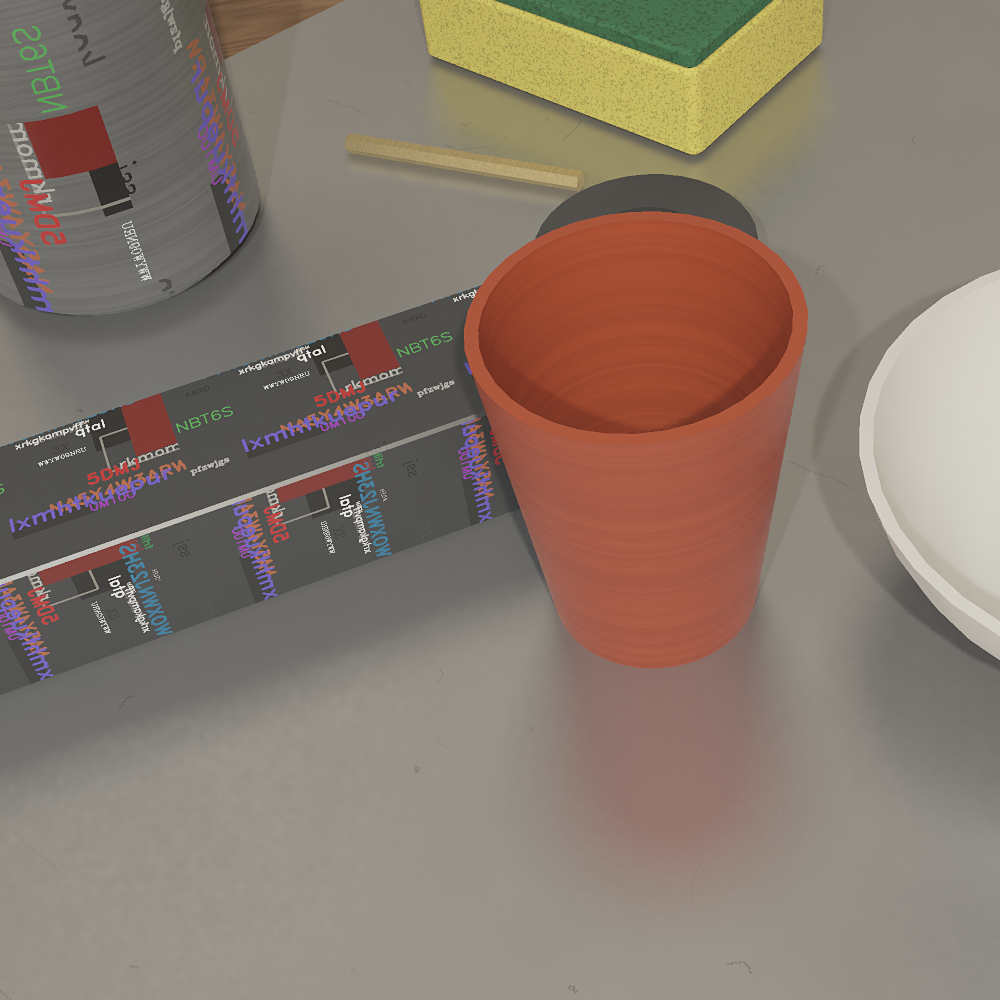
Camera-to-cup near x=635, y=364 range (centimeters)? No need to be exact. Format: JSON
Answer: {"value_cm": 39}
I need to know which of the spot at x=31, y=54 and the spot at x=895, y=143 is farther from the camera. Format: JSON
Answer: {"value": "spot at x=895, y=143"}
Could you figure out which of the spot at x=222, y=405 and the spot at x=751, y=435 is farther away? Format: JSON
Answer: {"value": "spot at x=222, y=405"}
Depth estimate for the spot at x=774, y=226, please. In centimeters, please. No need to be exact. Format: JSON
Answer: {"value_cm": 50}
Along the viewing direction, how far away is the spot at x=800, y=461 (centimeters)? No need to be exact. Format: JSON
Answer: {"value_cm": 43}
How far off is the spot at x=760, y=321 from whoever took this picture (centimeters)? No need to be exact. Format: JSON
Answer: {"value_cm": 37}
